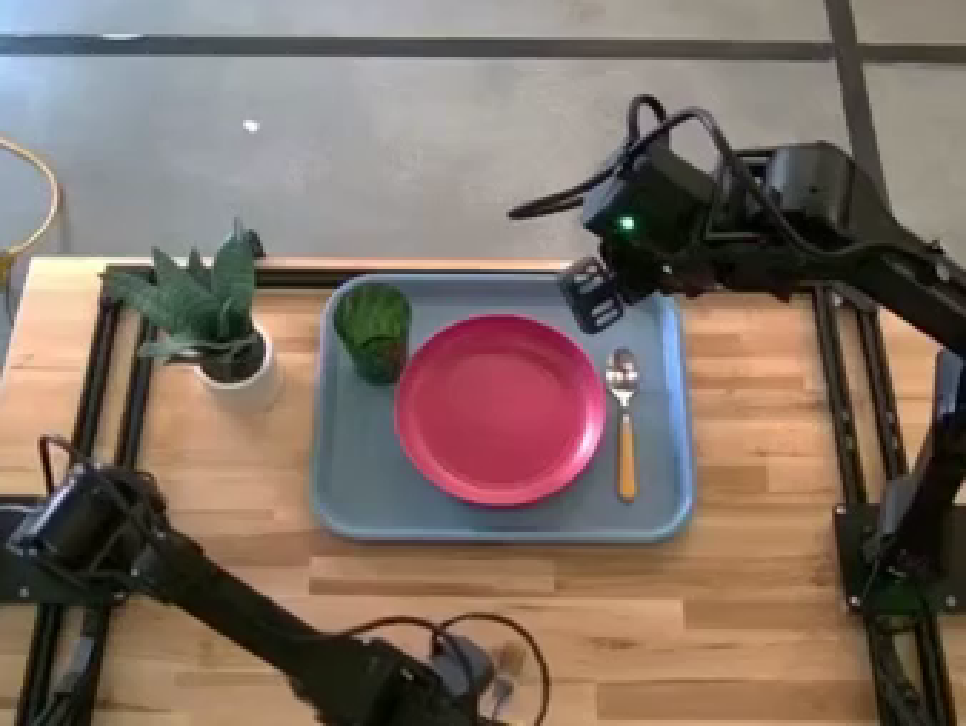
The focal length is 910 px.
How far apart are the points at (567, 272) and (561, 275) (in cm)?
0.5
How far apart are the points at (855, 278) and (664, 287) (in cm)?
15.5
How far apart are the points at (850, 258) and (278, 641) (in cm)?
48.6
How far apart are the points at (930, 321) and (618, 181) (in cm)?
23.3
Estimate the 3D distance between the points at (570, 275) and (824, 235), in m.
0.204
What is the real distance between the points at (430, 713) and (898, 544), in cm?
50.4
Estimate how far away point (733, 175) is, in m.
0.589
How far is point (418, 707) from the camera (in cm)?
74.9
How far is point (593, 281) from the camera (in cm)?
70.4
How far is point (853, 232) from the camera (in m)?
0.552
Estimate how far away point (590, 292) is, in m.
0.705
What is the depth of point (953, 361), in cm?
70.6
